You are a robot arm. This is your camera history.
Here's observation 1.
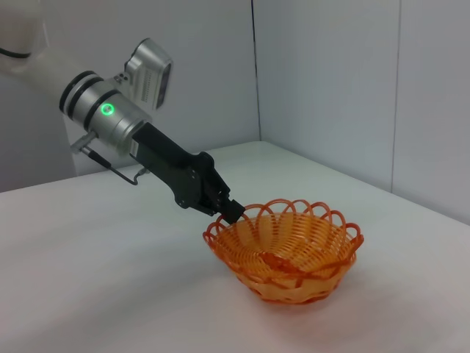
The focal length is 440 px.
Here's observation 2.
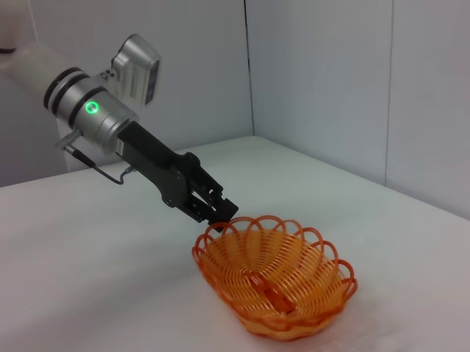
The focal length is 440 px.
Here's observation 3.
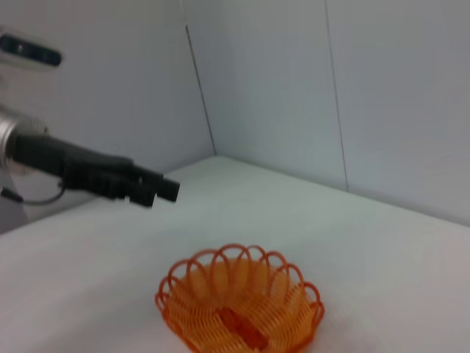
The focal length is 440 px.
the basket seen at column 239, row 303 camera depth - 0.435 m
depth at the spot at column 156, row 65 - 0.878 m
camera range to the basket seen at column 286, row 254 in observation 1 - 0.466 m
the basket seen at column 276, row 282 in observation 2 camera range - 0.430 m
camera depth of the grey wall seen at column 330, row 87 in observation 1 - 0.733 m
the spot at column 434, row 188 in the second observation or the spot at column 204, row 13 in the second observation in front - the spot at column 434, row 188 in the second observation
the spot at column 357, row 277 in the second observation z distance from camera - 0.441 m
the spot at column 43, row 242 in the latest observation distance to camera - 0.709 m
